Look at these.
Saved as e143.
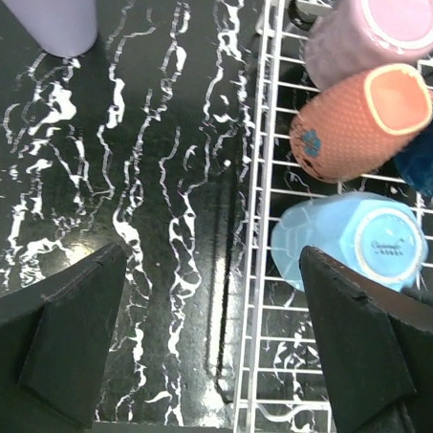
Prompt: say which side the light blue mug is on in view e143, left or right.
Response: right

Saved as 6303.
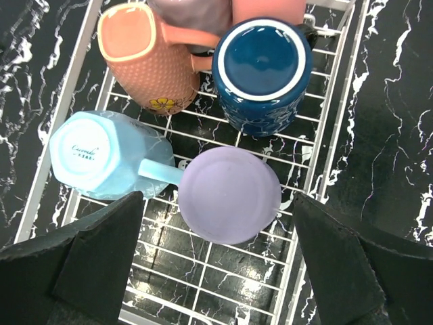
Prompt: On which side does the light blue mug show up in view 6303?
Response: left

